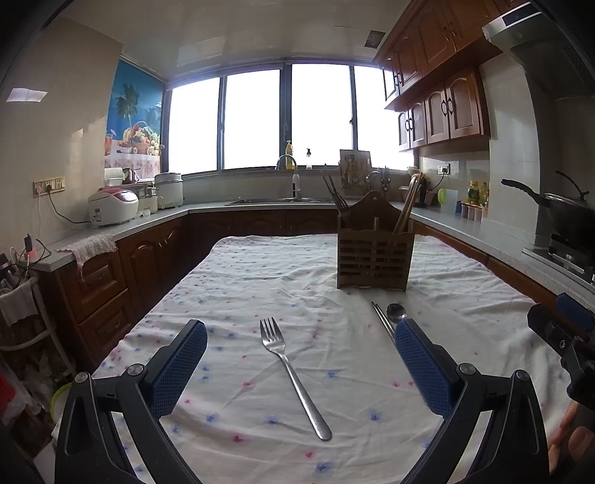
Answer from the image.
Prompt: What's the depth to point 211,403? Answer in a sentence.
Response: Along the camera's viewing axis, point 211,403 is 0.183 m out.

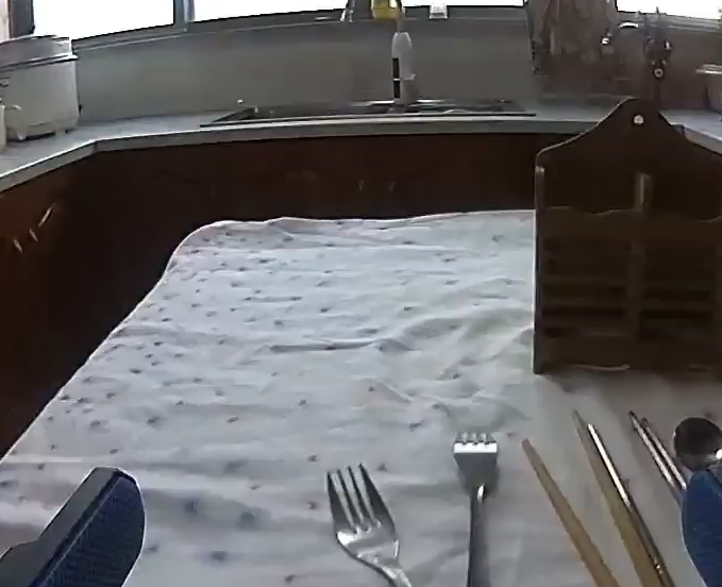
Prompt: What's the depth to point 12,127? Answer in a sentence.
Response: Along the camera's viewing axis, point 12,127 is 1.594 m out.

